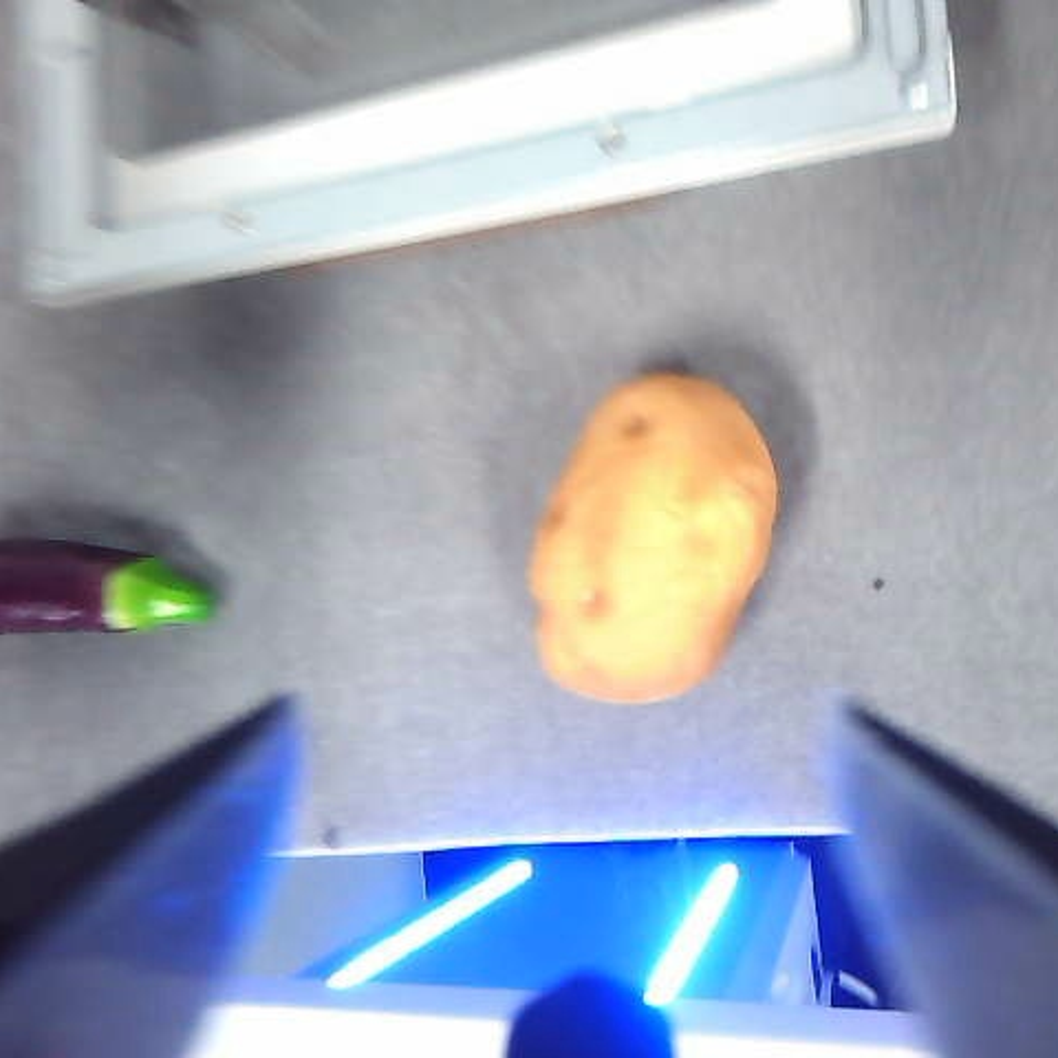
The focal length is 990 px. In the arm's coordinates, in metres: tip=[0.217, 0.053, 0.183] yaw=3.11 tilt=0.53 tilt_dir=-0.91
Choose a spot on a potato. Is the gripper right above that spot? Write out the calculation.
Potato: pixel (653, 536)
Spot straight below the gripper: (779, 630)
Gap right in the picture ~ -0.024 m
Gap up in the picture ~ 0.027 m
Picture right, in the arm's axes = (cos(yaw), sin(yaw)) = (cos(3.11), sin(3.11)) = (-1.000, 0.032)
Picture up, in the arm's axes = (-sin(yaw), cos(yaw)) = (-0.032, -1.000)
Move = gap right * picture right + gap up * picture up = -0.024 * (-1.000, 0.032) + 0.027 * (-0.032, -1.000) = (0.023, -0.028) m
Goal = tip + move = (0.217, 0.053) + (0.023, -0.028) = (0.240, 0.025) m
Distance to move = sqrt(0.023**2 + (-0.028)**2) = 0.036 m
Lined up (within 0.02 m)? 0.036 >= 0.02, so no
